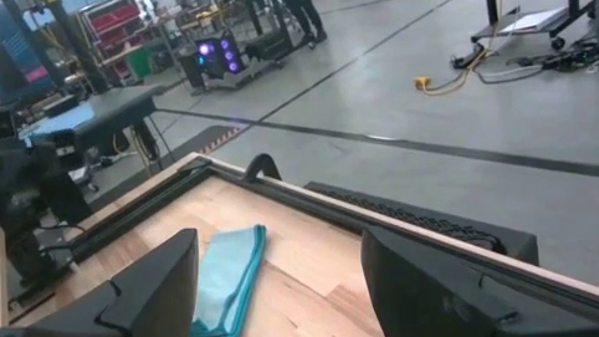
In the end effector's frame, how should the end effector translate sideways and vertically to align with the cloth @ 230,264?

Left 2.5 cm and down 24.4 cm.

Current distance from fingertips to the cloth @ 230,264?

43.6 cm.

